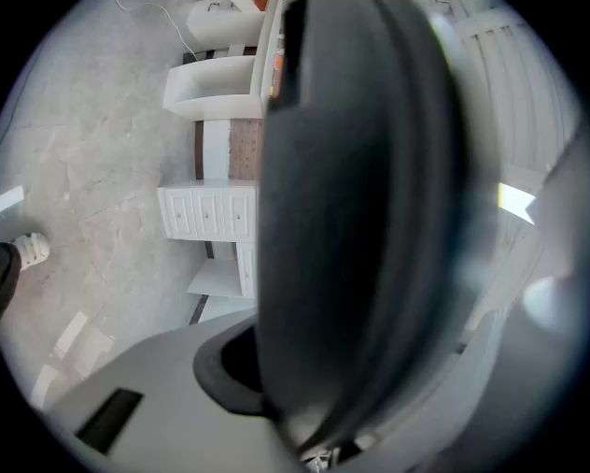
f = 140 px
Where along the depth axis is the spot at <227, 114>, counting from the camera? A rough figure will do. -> 939 mm
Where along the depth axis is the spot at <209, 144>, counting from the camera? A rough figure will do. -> 1141 mm
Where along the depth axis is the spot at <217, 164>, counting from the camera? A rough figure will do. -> 1242 mm
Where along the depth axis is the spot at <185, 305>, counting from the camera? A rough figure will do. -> 1159 mm
